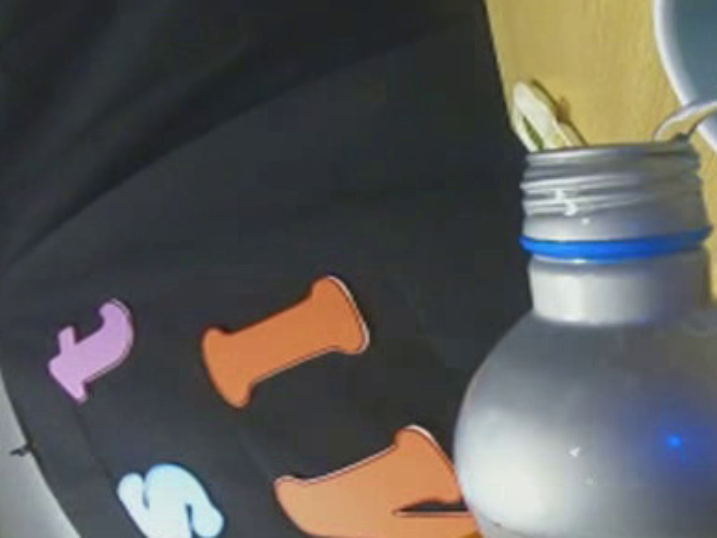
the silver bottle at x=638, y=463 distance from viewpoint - 0.068 m
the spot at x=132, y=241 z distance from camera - 0.995 m
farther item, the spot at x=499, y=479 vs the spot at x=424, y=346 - the spot at x=424, y=346
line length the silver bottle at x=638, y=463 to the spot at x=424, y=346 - 0.762 m
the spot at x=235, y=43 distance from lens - 0.814 m
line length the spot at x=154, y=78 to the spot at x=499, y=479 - 0.889 m
